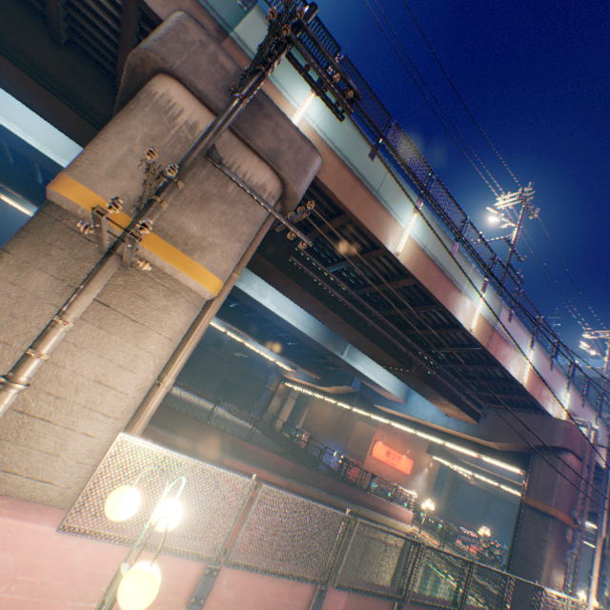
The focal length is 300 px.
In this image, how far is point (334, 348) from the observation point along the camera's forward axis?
19.8 m

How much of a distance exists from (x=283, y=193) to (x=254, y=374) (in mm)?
46585

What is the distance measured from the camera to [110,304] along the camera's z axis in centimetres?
530

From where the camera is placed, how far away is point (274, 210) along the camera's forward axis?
5121mm

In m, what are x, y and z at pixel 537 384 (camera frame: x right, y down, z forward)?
(11.73, 4.02, 15.41)

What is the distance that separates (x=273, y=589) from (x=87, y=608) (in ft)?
8.93

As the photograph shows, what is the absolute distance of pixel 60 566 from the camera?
367 centimetres

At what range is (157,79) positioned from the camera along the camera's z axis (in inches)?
233

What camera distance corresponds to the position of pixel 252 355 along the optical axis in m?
50.9

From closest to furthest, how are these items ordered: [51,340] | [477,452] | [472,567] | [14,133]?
[51,340] → [472,567] → [14,133] → [477,452]

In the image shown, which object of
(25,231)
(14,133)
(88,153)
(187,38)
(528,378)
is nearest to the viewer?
(25,231)

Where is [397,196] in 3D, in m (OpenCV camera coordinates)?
(3.15, -3.67, 10.34)

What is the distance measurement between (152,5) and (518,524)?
24.0 m

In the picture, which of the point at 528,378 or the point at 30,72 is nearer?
the point at 30,72

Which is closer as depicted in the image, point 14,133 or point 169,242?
point 169,242

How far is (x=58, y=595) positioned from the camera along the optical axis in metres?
3.65

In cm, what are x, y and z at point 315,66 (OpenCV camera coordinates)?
(20, -431, 551)

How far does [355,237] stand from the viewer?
10.9m

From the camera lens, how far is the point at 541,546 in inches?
559

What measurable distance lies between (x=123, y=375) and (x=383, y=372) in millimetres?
19256

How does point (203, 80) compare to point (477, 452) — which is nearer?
point (203, 80)

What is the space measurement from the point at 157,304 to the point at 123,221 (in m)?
1.57

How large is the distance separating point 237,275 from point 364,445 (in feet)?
98.9
